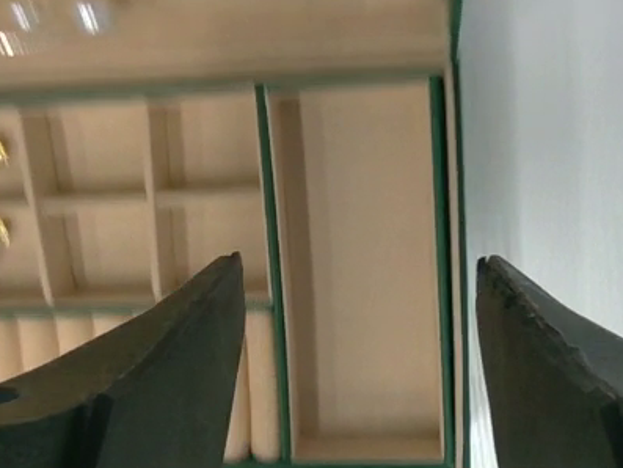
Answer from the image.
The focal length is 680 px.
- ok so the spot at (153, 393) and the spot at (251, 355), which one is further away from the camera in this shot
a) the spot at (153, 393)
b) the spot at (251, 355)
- b
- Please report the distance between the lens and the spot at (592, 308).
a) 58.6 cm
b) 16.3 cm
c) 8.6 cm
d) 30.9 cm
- d
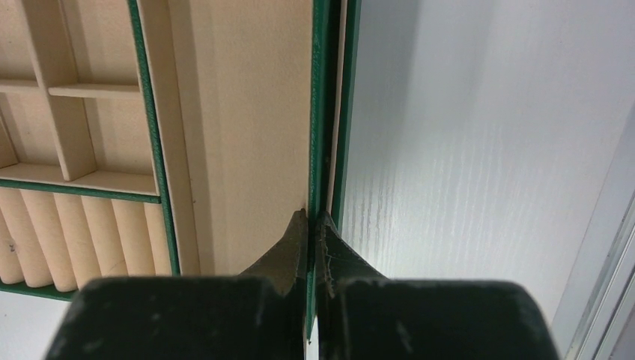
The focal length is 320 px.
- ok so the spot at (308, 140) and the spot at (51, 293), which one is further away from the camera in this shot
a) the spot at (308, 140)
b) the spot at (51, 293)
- b
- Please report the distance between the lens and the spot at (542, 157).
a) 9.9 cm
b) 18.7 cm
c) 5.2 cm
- b
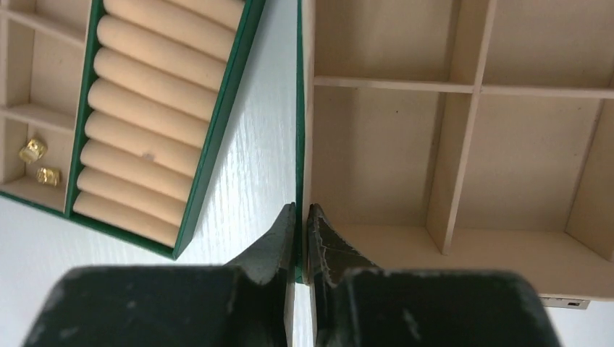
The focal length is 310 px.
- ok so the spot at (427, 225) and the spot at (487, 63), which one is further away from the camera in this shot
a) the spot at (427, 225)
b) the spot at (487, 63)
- a
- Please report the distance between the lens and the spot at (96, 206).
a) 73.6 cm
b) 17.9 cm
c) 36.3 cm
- b
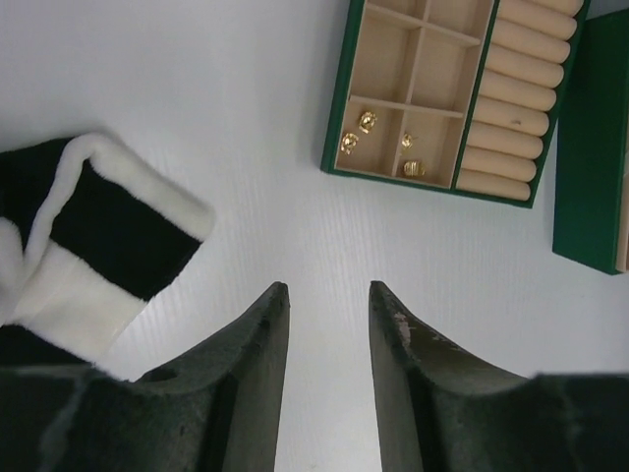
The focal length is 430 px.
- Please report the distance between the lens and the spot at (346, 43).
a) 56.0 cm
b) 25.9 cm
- b
